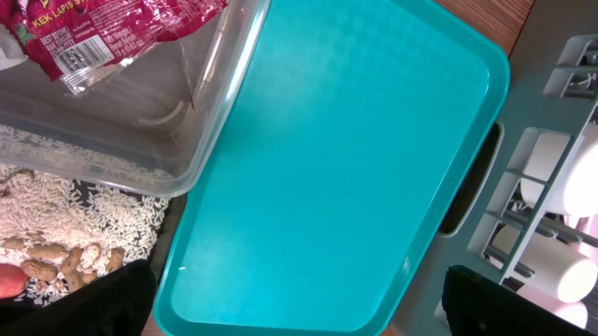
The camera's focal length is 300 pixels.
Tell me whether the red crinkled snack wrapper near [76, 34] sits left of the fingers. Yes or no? yes
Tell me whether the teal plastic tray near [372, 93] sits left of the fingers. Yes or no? no
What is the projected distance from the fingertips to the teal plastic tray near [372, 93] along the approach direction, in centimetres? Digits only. 24.6
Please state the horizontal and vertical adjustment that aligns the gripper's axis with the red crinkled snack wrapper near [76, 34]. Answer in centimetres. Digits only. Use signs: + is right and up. (-14.5, 6.5)
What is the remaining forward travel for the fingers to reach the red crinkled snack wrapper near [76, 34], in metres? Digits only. 0.144
